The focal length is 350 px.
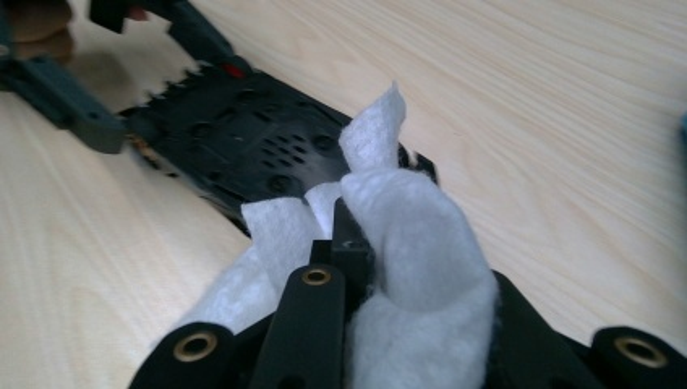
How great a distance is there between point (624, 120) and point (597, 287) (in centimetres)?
10.1

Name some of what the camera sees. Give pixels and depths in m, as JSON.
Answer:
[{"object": "white wipe", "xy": [413, 243], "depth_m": 0.075}]

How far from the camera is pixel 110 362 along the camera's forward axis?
136 mm

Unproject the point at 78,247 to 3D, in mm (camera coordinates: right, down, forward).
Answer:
(-124, 25, 164)

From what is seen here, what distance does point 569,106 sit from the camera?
19.3cm

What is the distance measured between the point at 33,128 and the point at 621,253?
1.036ft

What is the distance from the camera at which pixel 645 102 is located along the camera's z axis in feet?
0.62

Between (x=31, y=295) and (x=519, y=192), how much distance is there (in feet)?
0.74

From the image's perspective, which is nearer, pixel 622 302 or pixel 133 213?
pixel 622 302

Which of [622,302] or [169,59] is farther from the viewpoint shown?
[169,59]

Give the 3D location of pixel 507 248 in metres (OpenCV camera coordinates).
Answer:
(0.071, 0.023, 0.151)

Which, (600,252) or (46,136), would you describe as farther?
(46,136)

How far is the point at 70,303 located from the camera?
0.15 metres

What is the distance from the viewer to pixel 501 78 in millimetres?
208

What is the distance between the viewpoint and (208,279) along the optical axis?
152 millimetres

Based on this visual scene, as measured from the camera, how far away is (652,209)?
0.16m

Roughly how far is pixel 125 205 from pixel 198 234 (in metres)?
0.04

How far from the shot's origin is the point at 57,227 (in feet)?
0.56
